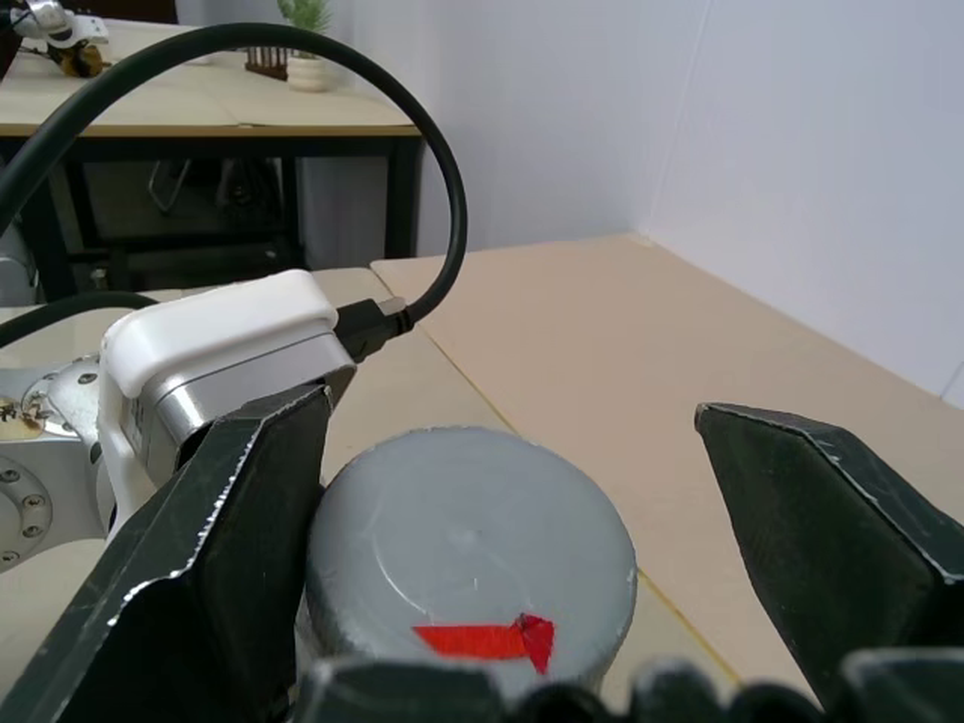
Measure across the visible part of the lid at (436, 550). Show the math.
True span ~ 4.5 cm
Edges: (312, 527), (638, 588)
Apparent span = sqrt((638 - 312)**2 + (588 - 527)**2) = 332 px
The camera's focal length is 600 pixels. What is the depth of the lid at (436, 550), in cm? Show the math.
Depth = focal length * true span / apparent span = 600 * 4.5 / 332 = 8.1 cm
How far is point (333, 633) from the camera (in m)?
0.071
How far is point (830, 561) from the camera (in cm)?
6.9
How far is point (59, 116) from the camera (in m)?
0.120
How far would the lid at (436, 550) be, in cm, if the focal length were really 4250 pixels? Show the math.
Depth = focal length * true span / apparent span = 4250 * 4.5 / 332 = 57.6 cm
